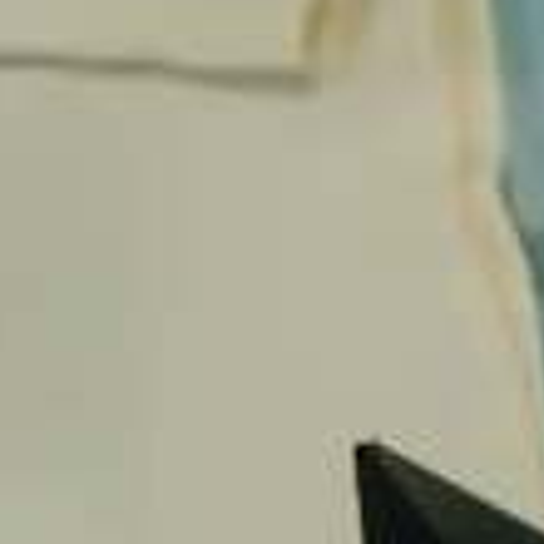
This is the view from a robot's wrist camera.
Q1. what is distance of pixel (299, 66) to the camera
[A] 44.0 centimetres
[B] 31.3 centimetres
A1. B

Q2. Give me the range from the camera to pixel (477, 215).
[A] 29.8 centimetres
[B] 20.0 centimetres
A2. A

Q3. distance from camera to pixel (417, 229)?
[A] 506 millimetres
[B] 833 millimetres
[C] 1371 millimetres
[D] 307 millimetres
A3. D

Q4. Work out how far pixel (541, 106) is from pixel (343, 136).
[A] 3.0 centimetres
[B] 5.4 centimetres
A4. B

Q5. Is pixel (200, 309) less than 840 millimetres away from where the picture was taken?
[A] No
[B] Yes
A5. B

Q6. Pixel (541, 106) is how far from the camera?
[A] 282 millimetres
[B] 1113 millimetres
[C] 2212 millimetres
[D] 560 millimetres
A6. A

